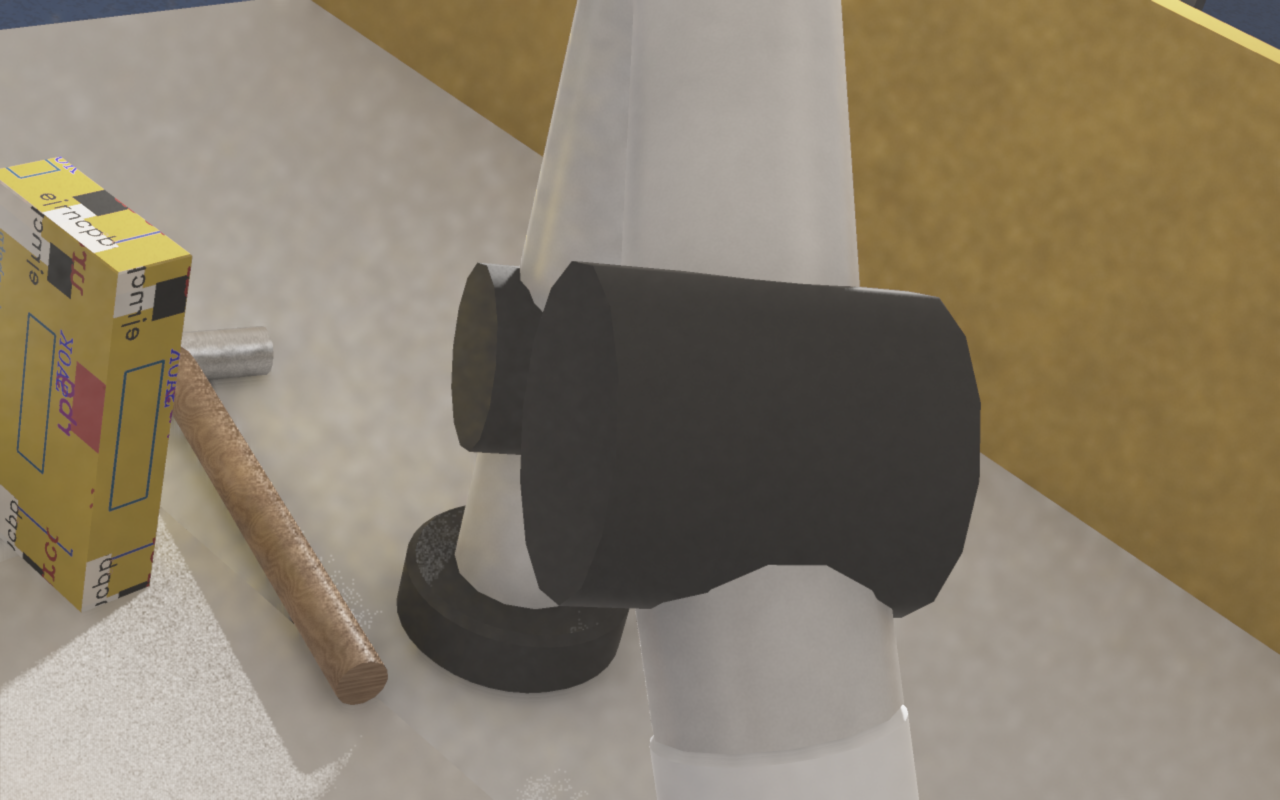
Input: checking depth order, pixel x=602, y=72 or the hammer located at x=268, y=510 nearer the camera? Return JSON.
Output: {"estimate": "pixel x=602, y=72"}
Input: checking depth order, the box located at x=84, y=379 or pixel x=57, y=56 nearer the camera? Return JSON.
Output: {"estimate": "box located at x=84, y=379"}
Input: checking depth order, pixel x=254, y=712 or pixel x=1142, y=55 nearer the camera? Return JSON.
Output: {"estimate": "pixel x=254, y=712"}
